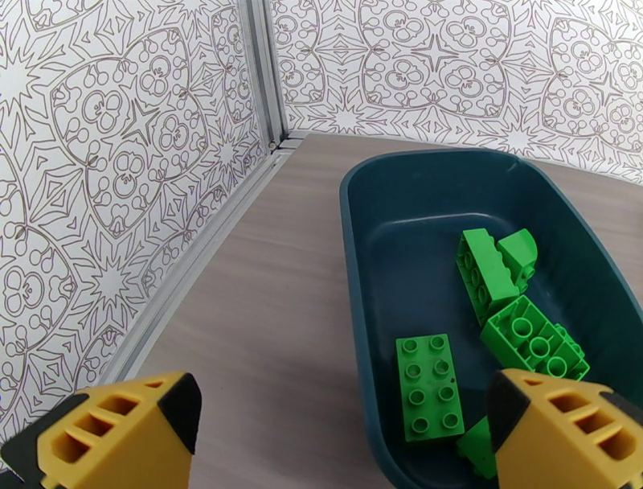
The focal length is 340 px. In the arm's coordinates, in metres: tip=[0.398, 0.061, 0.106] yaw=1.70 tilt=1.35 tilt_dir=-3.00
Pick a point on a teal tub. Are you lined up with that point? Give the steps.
Teal tub: at (418, 200)
Going straight down, the gripper lands at: (346, 463)
Offset right in the image ≈ 0.069 m
Offset up in the image ≈ 0.199 m
Image right, in the arm's axes = (cos(yaw), sin(yaw)) = (cos(1.70), sin(1.70)) = (-0.129, 0.992)
Image up, in the arm's axes = (-sin(yaw), cos(yaw)) = (-0.992, -0.129)
Move = offset right · image right + offset up · image up = 0.069 · (-0.129, 0.992) + 0.199 · (-0.992, -0.129) = (-0.206, 0.043) m
Target = tip + move = (0.398, 0.061) + (-0.206, 0.043) = (0.192, 0.104) m
Length of the move = √((-0.206)² + 0.043²) = 0.210 m
Lined up (within 0.02 m)? 0.210 ≥ 0.02, so no
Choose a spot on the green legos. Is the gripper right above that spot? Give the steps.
Green legos: at (430, 386)
Going straight down, the gripper lands at: (346, 463)
Offset right in the image ≈ 0.046 m
Offset up in the image ≈ 0.035 m
Image right, in the arm's axes = (cos(yaw), sin(yaw)) = (cos(1.70), sin(1.70)) = (-0.129, 0.992)
Image up, in the arm's axes = (-sin(yaw), cos(yaw)) = (-0.992, -0.129)
Move = offset right · image right + offset up · image up = 0.046 · (-0.129, 0.992) + 0.035 · (-0.992, -0.129) = (-0.041, 0.041) m
Target = tip + move = (0.398, 0.061) + (-0.041, 0.041) = (0.357, 0.102) m
Length of the move = √((-0.041)² + 0.041²) = 0.058 m
Lined up (within 0.02 m)? 0.058 ≥ 0.02, so no
